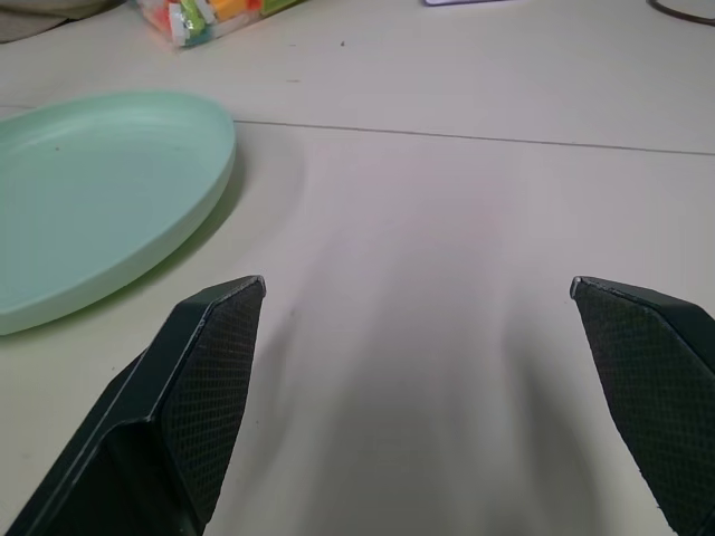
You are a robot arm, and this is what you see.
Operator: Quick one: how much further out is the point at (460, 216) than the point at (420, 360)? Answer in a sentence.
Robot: Compared with the point at (420, 360), the point at (460, 216) is farther from the lens by 50 millimeters.
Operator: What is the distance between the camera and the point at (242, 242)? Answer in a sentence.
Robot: The estimated depth of the point at (242, 242) from the camera is 201 millimeters.
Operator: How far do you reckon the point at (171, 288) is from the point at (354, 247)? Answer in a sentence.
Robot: Measured in 3D, the distance from the point at (171, 288) to the point at (354, 247) is 79 millimeters.
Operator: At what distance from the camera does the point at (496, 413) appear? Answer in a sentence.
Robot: Seen from the camera, the point at (496, 413) lies at a depth of 130 millimeters.
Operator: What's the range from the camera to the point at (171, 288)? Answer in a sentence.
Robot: The camera is separated from the point at (171, 288) by 185 millimeters.
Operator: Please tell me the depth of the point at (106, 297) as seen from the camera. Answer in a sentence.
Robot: The point at (106, 297) appears at a camera distance of 184 millimeters.
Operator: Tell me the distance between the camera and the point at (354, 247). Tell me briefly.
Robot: The point at (354, 247) is at a depth of 191 millimeters.
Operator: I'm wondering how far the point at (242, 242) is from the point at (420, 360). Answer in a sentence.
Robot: The straight-line distance between the point at (420, 360) and the point at (242, 242) is 100 millimeters.
